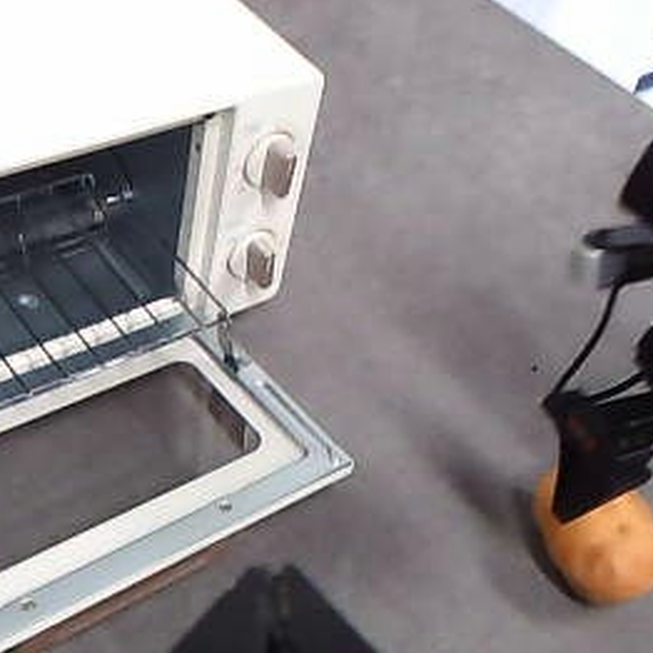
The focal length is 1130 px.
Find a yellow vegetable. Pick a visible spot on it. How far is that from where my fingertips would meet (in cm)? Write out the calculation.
Where the fingertips would meet: at (279, 647), depth ≈ 12.3 cm
Yellow vegetable: at (609, 559), depth ≈ 64.1 cm
Ahead = object depth − fingertip depth = 64.1 − 12.3 = 51.8 cm
Right of the fingertips ≈ 19.1 cm
Down from the fingertips ≈ 7.5 cm
Total distance = √(ahead² + right² + down²) = √(51.8² + 19.1² + 7.5²) = 55.7 cm
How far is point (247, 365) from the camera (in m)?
0.738
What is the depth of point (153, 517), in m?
0.616
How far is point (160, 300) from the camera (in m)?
0.731
